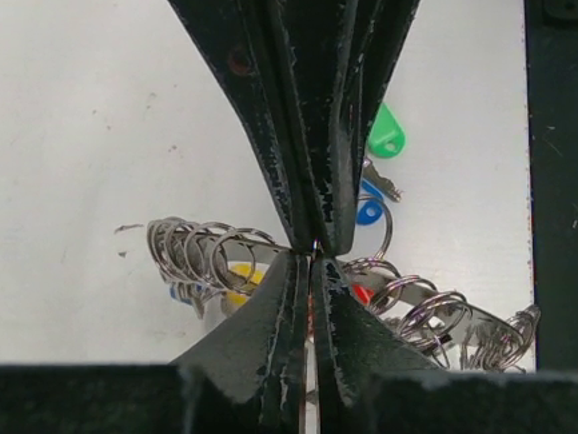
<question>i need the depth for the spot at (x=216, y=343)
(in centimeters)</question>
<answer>8.9</answer>
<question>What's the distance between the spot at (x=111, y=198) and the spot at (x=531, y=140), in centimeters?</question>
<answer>25.8</answer>
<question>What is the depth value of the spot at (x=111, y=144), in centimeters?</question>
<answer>37.3</answer>
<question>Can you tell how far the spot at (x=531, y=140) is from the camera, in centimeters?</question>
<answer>34.0</answer>
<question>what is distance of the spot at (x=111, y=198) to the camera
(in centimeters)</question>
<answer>36.1</answer>
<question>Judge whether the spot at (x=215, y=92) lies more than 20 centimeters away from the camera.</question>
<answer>Yes.</answer>
